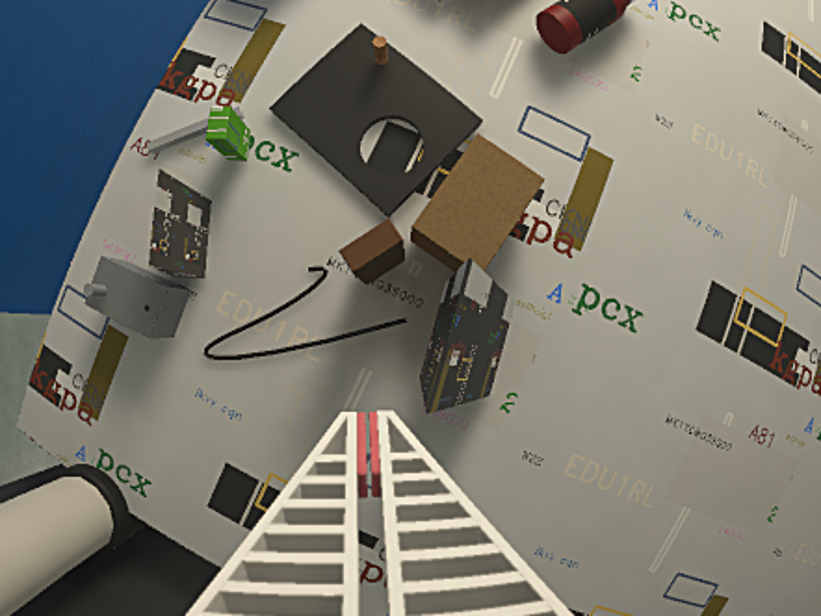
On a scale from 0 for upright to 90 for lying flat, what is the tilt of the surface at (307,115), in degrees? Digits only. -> 90
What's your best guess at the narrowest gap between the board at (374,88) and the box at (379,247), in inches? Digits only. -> 0.8
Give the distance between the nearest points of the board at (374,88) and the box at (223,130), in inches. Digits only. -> 1.0
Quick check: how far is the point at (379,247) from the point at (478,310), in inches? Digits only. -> 2.7
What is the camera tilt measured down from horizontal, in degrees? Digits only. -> 88
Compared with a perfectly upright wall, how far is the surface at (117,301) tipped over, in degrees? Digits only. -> 90
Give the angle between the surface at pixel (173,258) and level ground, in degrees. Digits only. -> 90
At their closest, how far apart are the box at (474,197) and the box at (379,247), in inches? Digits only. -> 0.5
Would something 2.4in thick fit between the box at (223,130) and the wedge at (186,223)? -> No.
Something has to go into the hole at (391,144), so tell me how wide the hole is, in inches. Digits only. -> 2.1
